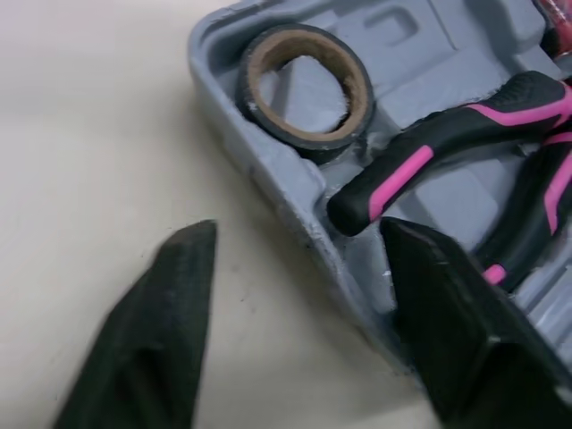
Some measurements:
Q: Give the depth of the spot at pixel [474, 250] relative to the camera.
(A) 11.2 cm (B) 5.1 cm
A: (A)
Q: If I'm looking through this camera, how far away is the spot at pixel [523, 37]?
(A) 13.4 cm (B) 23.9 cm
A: (A)
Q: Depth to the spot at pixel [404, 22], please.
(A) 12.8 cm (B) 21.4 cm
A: (A)
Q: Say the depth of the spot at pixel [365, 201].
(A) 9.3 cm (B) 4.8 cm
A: (A)
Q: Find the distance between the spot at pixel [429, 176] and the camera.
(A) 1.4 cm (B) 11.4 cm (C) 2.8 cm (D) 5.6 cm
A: (B)
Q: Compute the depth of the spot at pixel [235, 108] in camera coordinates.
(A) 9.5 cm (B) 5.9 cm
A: (A)
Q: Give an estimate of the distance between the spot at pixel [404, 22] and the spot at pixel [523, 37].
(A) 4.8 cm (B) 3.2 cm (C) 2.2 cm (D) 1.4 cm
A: (A)
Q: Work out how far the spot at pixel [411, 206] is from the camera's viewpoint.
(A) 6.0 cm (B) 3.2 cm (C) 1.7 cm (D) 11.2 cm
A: (D)
